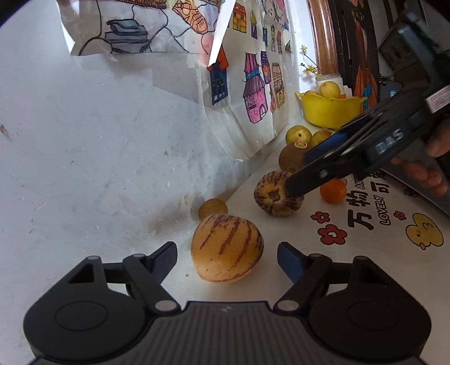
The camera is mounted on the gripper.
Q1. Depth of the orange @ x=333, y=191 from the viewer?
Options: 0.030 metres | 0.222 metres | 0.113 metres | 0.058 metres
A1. 0.222 metres

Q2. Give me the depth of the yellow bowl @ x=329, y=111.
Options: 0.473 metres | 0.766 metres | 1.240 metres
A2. 0.473 metres

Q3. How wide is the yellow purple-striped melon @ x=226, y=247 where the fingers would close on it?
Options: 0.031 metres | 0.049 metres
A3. 0.049 metres

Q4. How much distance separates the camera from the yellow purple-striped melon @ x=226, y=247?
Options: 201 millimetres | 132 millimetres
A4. 132 millimetres

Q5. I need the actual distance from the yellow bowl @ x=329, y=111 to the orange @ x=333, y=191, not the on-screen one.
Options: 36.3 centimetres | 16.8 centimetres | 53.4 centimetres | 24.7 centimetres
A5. 36.3 centimetres

